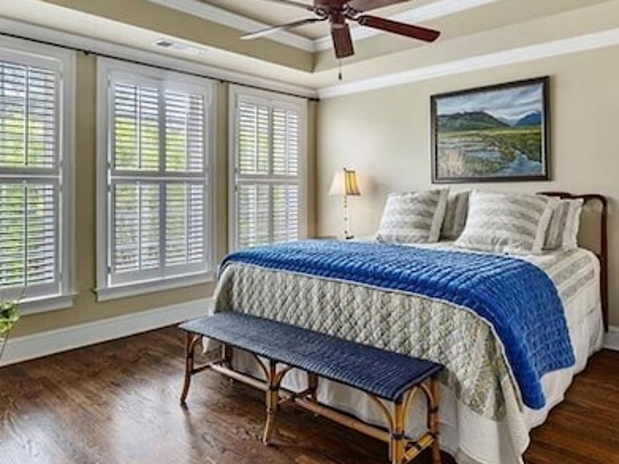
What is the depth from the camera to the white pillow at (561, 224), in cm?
351.9
